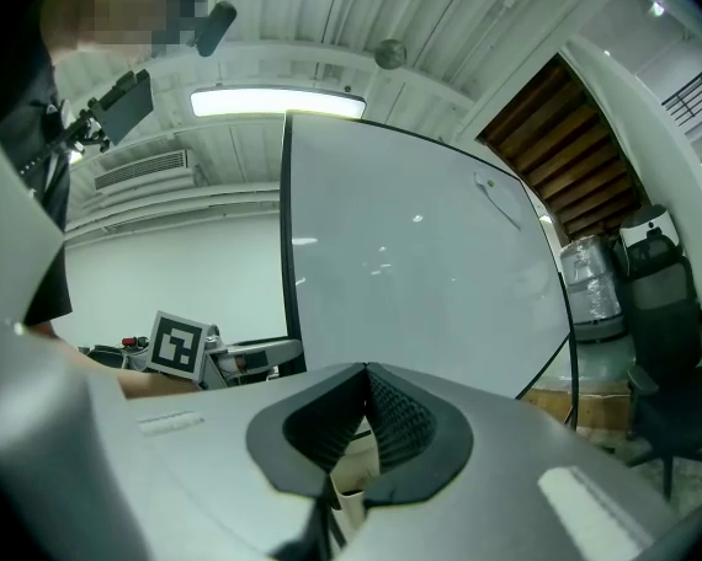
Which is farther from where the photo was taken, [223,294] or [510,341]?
[223,294]

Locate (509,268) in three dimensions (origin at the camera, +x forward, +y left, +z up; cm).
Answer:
(48.2, -51.0, 3.4)

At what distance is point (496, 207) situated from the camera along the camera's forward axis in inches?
21.99

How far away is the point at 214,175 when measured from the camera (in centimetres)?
175.5

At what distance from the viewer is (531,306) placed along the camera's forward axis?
18.85 inches

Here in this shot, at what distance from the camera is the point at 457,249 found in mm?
430

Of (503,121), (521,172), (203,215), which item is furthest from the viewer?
(203,215)

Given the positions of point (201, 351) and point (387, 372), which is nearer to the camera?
point (387, 372)

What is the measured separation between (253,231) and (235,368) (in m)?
2.269

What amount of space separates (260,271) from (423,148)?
2.006 m

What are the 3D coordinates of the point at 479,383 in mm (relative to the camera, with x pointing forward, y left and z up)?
(351, -298, -248)

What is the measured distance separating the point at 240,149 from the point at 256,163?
0.792 feet

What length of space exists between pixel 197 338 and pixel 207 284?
7.300 ft

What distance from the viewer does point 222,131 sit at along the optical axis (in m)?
1.255

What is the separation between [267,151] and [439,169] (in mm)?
1885

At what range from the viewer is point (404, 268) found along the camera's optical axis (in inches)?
14.52

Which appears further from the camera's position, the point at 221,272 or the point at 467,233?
the point at 221,272

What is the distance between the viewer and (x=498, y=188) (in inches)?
23.95

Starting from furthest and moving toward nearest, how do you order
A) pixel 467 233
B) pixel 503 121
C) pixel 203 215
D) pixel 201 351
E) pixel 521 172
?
pixel 203 215
pixel 521 172
pixel 503 121
pixel 467 233
pixel 201 351

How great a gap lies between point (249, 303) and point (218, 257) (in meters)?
0.668

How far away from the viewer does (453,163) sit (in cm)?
54.7

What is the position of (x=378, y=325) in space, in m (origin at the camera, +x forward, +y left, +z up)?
(0.325, -0.049, -0.081)

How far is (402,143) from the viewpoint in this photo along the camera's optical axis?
0.491 m
